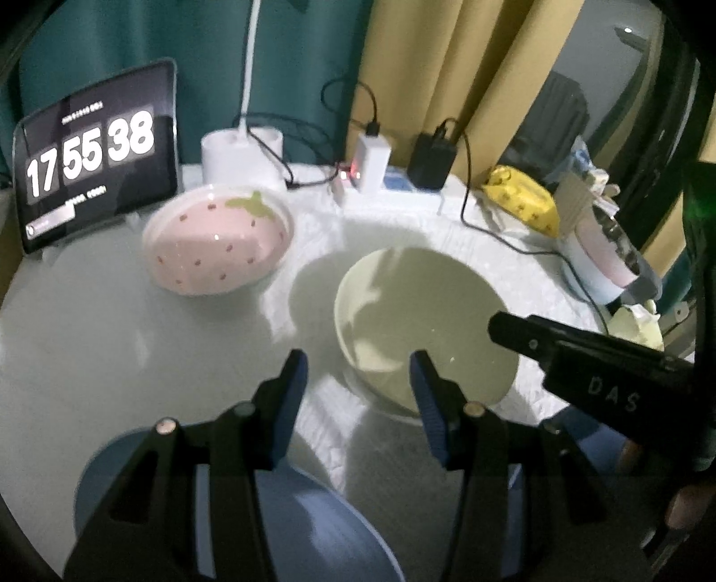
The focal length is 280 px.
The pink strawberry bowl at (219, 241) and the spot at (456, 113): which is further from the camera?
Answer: The spot at (456, 113), I'd say.
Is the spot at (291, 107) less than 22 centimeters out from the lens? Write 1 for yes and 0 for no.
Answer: 0
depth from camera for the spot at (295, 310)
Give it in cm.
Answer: Roughly 20.5 centimeters from the viewpoint.
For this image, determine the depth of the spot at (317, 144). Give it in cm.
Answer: 32.5 centimeters, roughly.
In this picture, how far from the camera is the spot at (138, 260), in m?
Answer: Approximately 0.195 meters.
